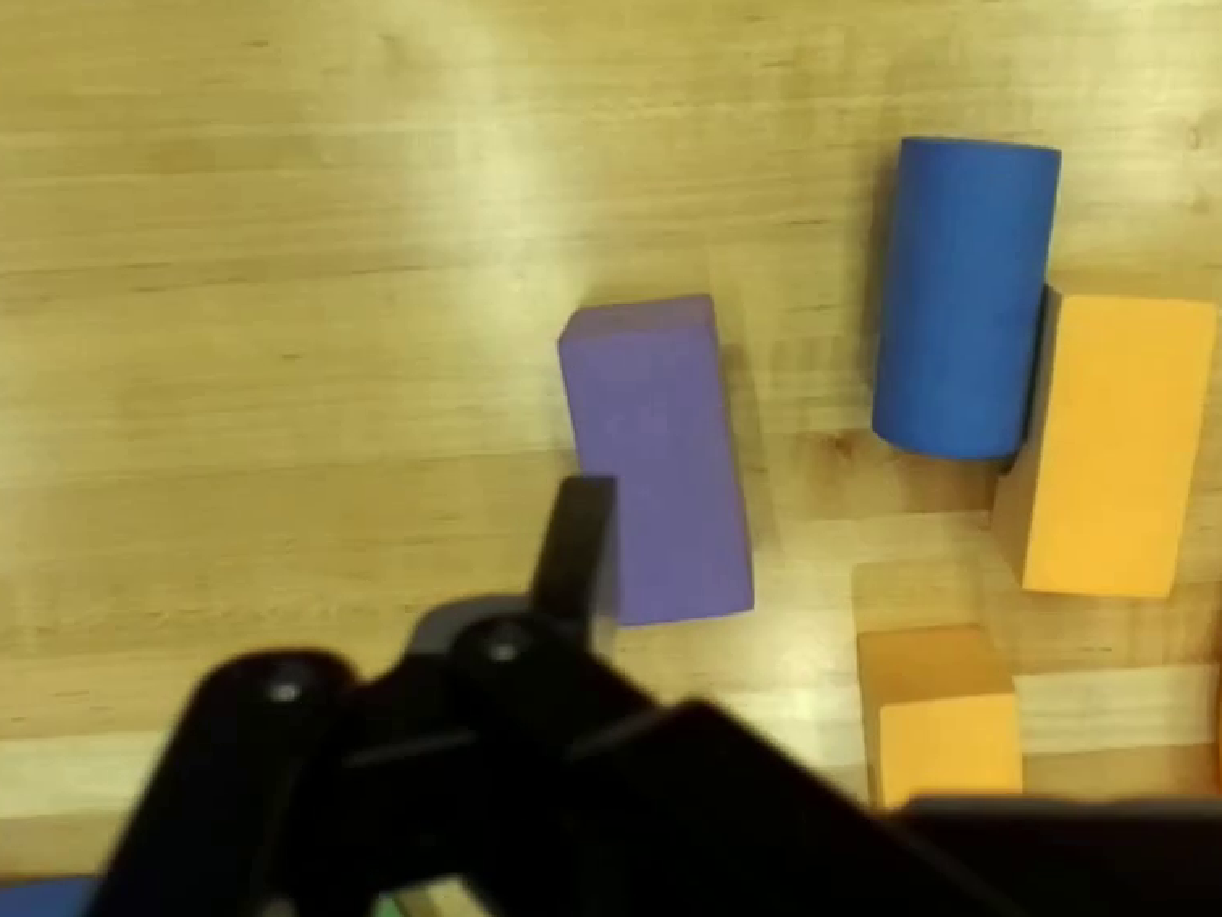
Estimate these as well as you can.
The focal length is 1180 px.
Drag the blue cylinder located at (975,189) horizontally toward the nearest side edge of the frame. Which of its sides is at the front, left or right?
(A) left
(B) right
B
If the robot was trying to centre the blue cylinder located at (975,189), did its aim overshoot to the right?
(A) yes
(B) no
B
